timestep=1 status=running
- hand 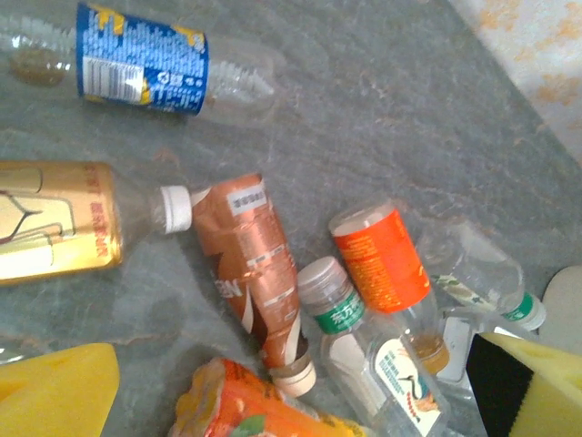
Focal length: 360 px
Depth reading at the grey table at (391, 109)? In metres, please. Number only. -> 0.395
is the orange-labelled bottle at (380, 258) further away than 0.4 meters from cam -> no
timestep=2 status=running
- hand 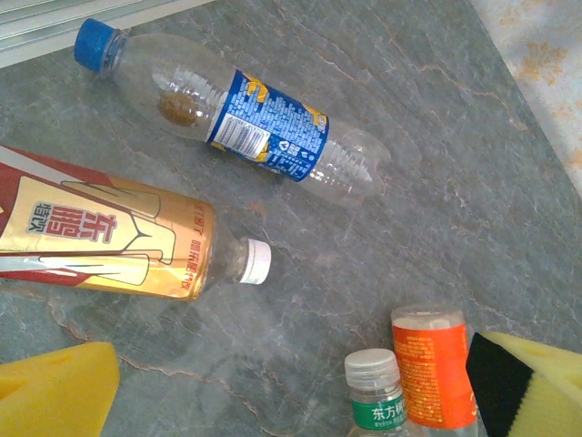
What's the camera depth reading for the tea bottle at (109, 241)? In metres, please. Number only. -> 0.184
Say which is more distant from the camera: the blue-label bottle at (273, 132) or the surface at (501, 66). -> surface at (501, 66)
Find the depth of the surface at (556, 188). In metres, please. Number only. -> 0.487
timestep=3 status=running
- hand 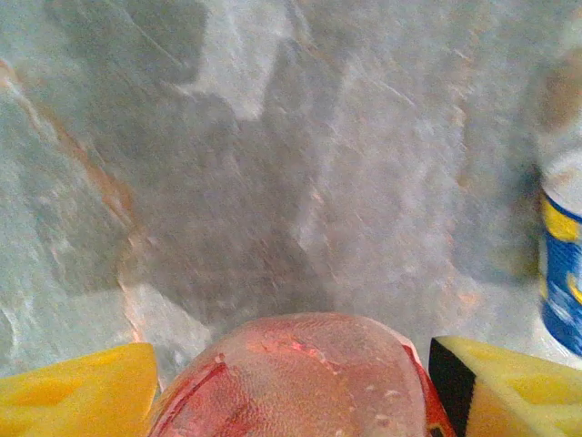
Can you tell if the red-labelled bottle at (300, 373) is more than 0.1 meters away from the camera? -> no
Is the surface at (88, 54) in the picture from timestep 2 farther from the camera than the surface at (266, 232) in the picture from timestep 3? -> yes
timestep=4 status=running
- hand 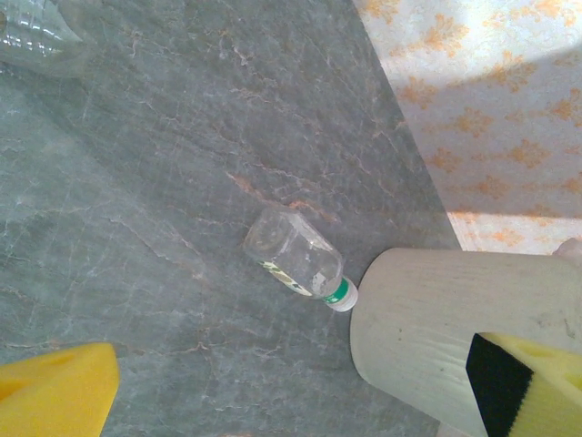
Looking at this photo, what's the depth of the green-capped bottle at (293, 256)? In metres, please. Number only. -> 0.343
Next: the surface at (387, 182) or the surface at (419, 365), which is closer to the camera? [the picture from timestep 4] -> surface at (419, 365)
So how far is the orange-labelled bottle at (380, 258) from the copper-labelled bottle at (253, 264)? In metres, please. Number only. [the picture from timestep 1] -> 0.109
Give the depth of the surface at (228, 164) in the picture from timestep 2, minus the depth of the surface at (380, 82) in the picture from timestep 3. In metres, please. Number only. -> 0.180
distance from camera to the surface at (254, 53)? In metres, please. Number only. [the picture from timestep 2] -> 0.318
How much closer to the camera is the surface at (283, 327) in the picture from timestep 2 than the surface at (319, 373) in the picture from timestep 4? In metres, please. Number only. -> 0.185
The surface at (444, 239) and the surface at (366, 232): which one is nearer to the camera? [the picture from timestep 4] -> surface at (366, 232)
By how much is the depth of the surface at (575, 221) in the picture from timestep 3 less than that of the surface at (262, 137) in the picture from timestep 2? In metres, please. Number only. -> 0.123
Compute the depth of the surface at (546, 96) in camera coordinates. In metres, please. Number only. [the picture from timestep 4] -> 0.456
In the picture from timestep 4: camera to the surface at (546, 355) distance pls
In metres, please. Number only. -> 0.074
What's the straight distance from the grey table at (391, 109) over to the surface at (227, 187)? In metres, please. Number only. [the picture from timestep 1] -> 0.250
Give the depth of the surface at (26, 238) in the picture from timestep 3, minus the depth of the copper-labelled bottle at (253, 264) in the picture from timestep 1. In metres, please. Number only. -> -0.137
